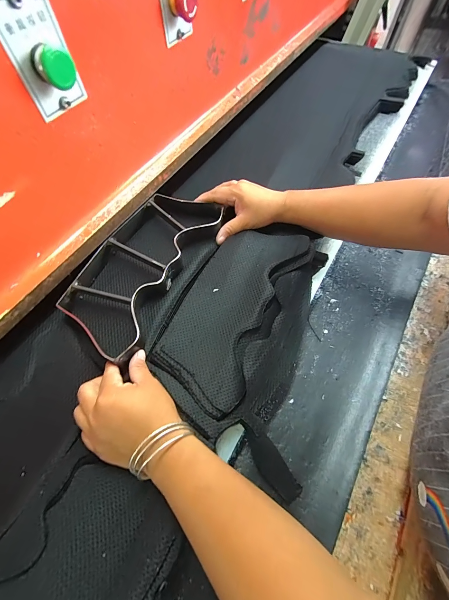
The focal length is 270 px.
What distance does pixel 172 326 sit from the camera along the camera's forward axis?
369 mm

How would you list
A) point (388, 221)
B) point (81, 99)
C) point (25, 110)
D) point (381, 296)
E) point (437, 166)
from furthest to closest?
1. point (437, 166)
2. point (381, 296)
3. point (388, 221)
4. point (81, 99)
5. point (25, 110)

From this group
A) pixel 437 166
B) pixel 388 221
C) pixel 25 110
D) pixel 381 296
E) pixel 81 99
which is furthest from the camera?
pixel 437 166

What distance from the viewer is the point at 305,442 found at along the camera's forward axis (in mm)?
350

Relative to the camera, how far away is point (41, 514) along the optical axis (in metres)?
0.27

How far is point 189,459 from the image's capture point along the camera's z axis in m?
0.25

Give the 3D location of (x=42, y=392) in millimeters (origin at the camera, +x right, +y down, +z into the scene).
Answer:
(-223, 113, 328)

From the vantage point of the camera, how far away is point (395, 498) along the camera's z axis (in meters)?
0.31

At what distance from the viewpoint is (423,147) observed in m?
0.65

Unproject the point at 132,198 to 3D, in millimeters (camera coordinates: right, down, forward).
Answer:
(-140, -154, 407)

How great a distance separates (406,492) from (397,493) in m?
0.01

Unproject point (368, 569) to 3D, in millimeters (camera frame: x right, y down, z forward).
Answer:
(149, 280, 278)

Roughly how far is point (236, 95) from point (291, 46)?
0.884 ft

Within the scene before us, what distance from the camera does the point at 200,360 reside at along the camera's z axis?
1.132 feet

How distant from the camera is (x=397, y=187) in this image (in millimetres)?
365

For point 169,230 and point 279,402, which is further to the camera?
point 169,230

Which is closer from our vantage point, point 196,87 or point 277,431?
point 277,431

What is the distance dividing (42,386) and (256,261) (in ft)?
1.07

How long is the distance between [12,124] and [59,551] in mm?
412

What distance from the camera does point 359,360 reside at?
39.8 cm

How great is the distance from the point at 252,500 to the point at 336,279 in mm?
365

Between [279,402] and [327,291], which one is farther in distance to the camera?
[327,291]

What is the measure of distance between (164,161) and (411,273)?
45.8 centimetres
